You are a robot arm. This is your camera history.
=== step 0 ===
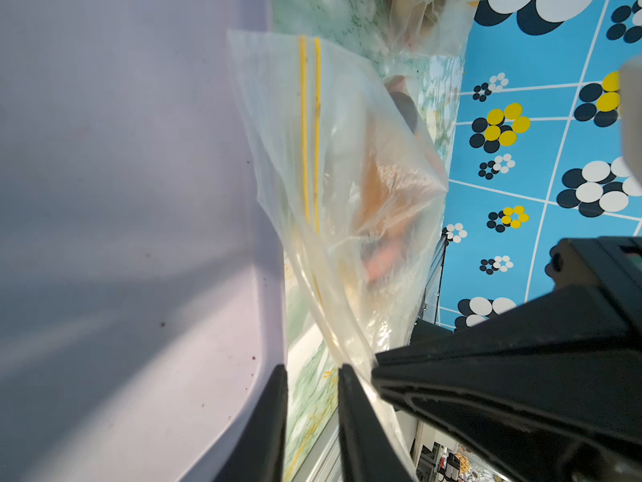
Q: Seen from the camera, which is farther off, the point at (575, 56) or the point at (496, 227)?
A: the point at (496, 227)
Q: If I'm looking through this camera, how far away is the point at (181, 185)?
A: 8.9 cm
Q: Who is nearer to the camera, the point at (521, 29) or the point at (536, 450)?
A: the point at (536, 450)
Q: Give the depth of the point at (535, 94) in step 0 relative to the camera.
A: 51.9 cm
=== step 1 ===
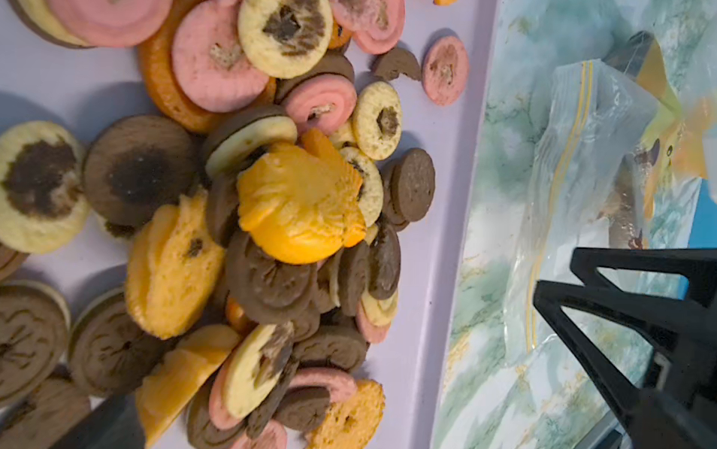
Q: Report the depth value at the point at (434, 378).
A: 30.0 cm
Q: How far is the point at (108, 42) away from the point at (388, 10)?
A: 11.2 cm
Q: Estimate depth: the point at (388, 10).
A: 19.9 cm
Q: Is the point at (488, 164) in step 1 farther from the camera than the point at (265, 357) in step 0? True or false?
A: true
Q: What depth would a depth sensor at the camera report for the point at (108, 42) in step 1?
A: 12.8 cm
